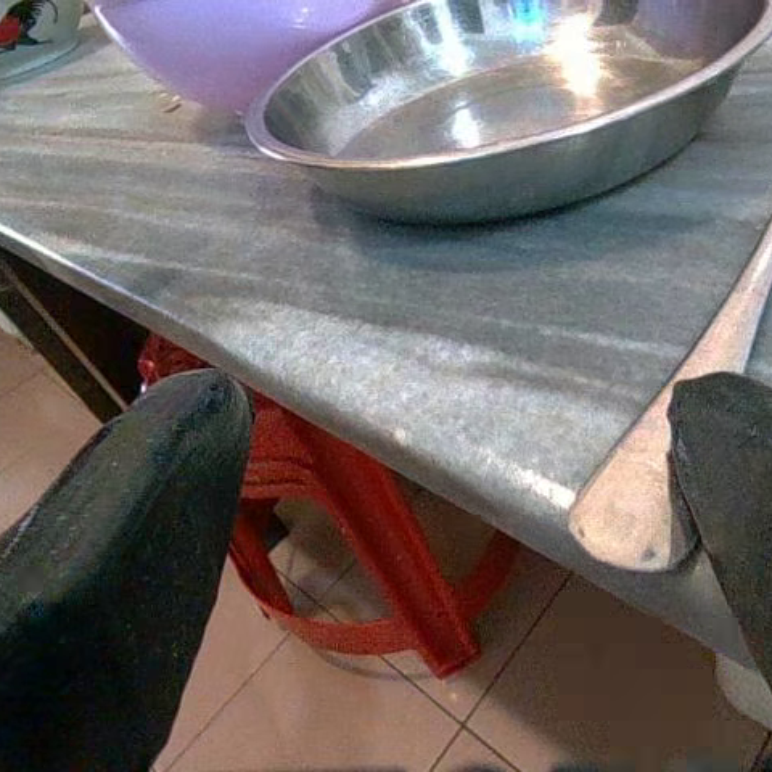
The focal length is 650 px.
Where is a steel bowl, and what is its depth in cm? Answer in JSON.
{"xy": [452, 111], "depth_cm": 22.6}
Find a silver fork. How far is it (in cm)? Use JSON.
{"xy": [624, 523], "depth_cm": 9.8}
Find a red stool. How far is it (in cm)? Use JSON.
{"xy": [299, 462], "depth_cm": 56.7}
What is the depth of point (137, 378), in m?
0.766
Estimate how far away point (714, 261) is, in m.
0.139
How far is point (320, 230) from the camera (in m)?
0.200
